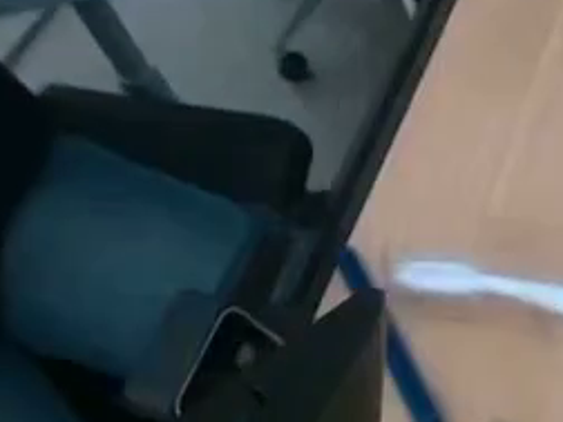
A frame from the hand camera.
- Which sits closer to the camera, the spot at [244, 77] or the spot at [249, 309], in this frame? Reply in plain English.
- Going with the spot at [249, 309].
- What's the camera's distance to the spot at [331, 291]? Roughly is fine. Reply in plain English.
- Estimated at 31 cm.
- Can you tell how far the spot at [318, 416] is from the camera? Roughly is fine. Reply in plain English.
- I'd estimate 7 cm.
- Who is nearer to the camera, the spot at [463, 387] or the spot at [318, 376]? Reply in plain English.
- The nearer one is the spot at [318, 376].
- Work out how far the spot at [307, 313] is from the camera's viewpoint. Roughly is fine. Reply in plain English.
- Around 30 cm.
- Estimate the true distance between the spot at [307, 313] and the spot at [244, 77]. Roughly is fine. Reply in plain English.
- It comes to 90 cm.
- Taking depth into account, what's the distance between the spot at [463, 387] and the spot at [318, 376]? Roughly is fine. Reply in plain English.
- It comes to 20 cm.
